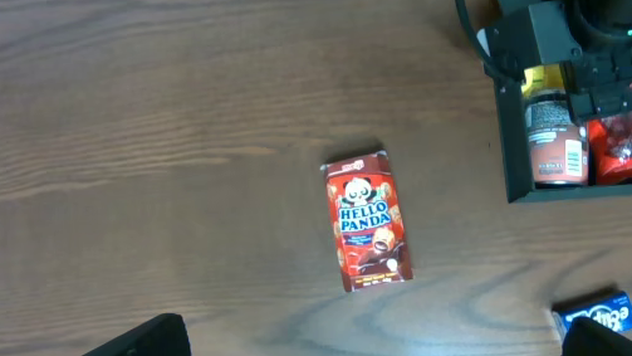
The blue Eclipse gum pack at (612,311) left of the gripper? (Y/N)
N.

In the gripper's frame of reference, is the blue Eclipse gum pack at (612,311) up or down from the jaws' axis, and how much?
Down 23.2 centimetres.

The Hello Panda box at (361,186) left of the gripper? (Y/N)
Y.

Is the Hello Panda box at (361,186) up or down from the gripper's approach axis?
Down.

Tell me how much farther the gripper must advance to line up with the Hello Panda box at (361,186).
Around 33.5 centimetres.

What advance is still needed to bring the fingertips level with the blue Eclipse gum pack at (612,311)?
Around 26.2 centimetres.

